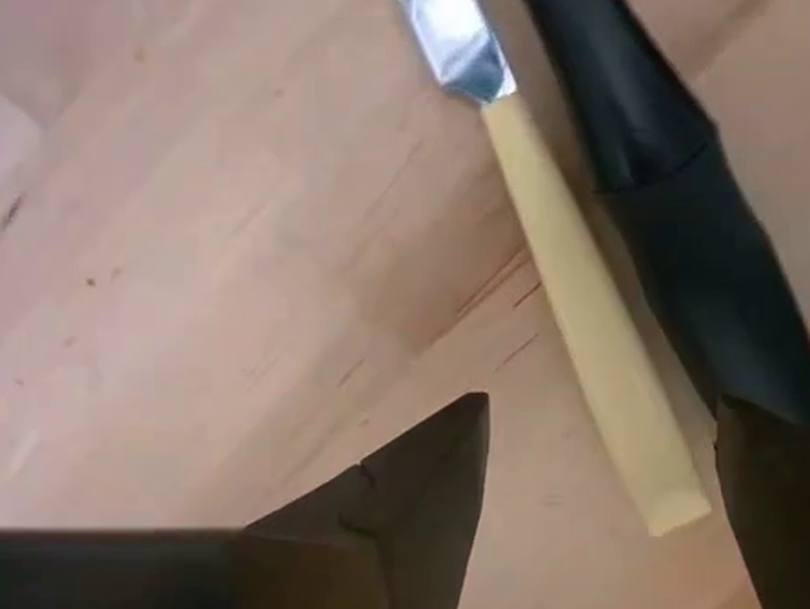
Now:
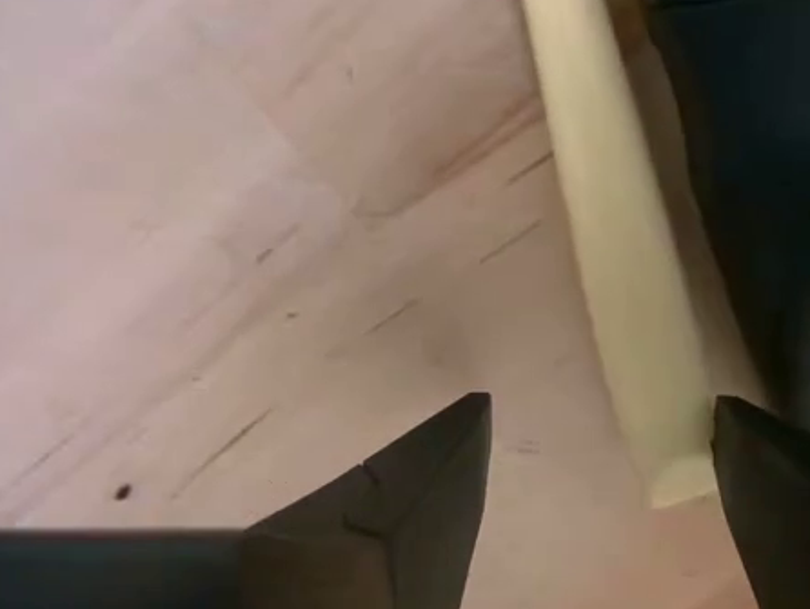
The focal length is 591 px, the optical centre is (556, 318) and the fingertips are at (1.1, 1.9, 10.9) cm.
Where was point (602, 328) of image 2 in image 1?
[592, 394]
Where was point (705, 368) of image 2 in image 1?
[676, 432]
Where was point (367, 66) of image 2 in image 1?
[404, 238]
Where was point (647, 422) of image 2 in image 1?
[639, 467]
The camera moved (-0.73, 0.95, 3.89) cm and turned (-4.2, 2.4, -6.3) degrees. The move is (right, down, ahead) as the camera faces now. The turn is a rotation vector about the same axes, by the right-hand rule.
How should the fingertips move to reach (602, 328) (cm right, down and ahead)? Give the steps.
Match in image 1: (592, 394)
Lens distortion: small
With the camera's turn undone = (592, 394) rotated by (4.2, -2.4, 6.3) degrees = (561, 352)
Shift in x = 561 - 602 = -41 px
Pixels from centre = 561 - 556 = 5 px
Depth = (focal length * move right - pixels from centre * move ahead) / shift = (591 * (-0.73) - 5 * 3.89) / (-41) = (-431.43 - 19.45) / (-41) = -450.88 / (-41) = 11.0 cm
Right of the camera = (x - centre x) * depth / focal length = (602 - 556) * 11.0 / 591 = 0.9 cm
Down from the camera = (y - centre y) * depth / focal length = (328 - 318) * 11.0 / 591 = 0.2 cm
Offset = (right, down, depth) - fingertips = (0.9, 0.2, 11.0) - (1.1, 1.9, 10.9) = (-0.2, -1.7, 0.1) cm
Would the fingertips close on that exact spot? maybe
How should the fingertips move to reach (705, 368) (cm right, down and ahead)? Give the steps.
Match in image 1: (676, 432)
Lens distortion: small
With the camera's turn undone = (676, 432) rotated by (4.2, -2.4, 6.3) degrees = (639, 398)
Shift in x = 639 - 705 = -66 px
Pixels from centre = 639 - 556 = 83 px
Depth = (focal length * move right - pixels from centre * move ahead) / shift = (591 * (-0.73) - 83 * 3.89) / (-66) = (-431.43 - 322.87) / (-66) = -754.3 / (-66) = 11.4 cm
Right of the camera = (x - centre x) * depth / focal length = (705 - 556) * 11.4 / 591 = 2.9 cm
Down from the camera = (y - centre y) * depth / focal length = (368 - 318) * 11.4 / 591 = 1.0 cm
Offset = (right, down, depth) - fingertips = (2.9, 1.0, 11.4) - (1.1, 1.9, 10.9) = (1.8, -0.9, 0.5) cm
Would the fingertips close on that exact spot? maybe
